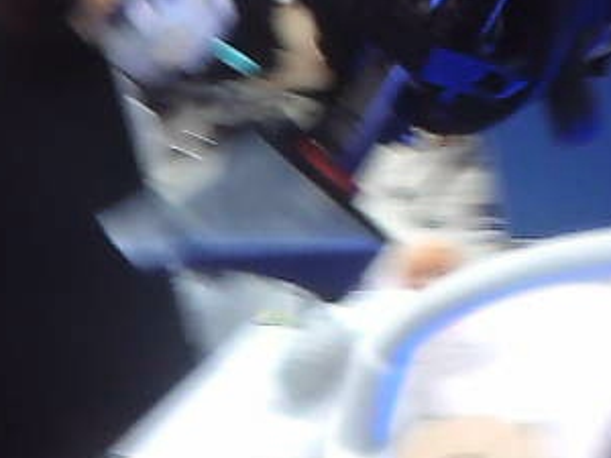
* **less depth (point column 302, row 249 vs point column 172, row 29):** Point column 302, row 249.
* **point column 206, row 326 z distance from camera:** 55.6 cm.
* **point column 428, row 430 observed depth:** 63.8 cm.
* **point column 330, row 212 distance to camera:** 24.1 cm.
